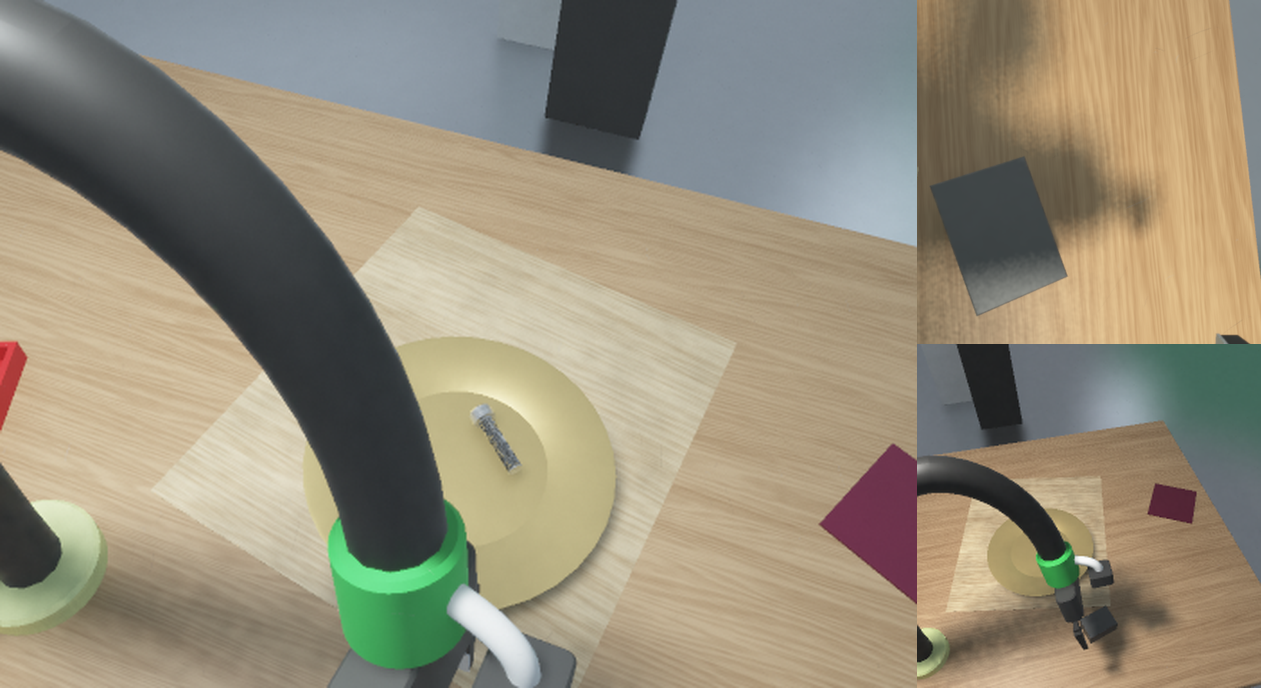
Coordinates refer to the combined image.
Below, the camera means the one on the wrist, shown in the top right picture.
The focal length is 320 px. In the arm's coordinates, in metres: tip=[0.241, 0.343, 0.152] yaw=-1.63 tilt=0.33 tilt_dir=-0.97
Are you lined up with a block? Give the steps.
Block: pixel (999, 234)
Going straight down, the gripper lands at: (1018, 294)
Gap right in the picture ≈ -0.012 m
Gap up in the picture ≈ 0.032 m
Picture right, in the arm's axes = (cos(yaw), sin(yaw)) = (cos(-1.63), sin(-1.63)) = (-0.059, -0.998)
Picture up, in the arm's axes = (-sin(yaw), cos(yaw)) = (0.998, -0.059)
Move = gap right × picture right + gap up × picture up = -0.012 × (-0.059, -0.998) + 0.032 × (0.998, -0.059) = (0.033, 0.010) m
Target = tip + move = (0.241, 0.343) + (0.033, 0.010) = (0.274, 0.353) m
Length of the move = √(0.033² + 0.010²) = 0.034 m
Lined up (within 0.02 m)? 0.034 ≥ 0.02, so no
